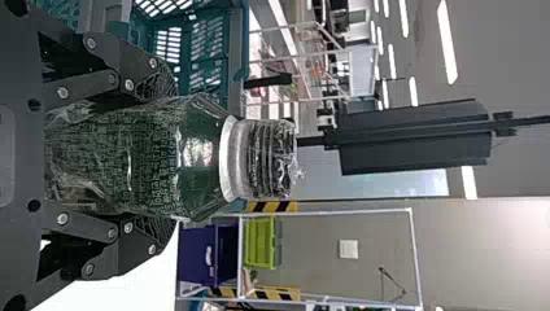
1. What is the true 3D distance from the spot at pixel x=374, y=60 to the spot at pixel x=286, y=262? Round it. Spell it out.
Five feet.
2. What's the depth to the spot at pixel x=212, y=239? Round it. Spell it out.
Six feet.
3. how far between the spot at pixel x=366, y=293 and the spot at pixel x=212, y=239
Round it. Spell it out.
Four feet.
4. Roughly how far is the spot at pixel x=515, y=180 from the spot at pixel x=231, y=220 in the actual scene? Round it. Spell it out.
Eight feet.
5. For this image, determine the depth of the spot at pixel x=231, y=220. Round it. Spell it out.
Seven feet.
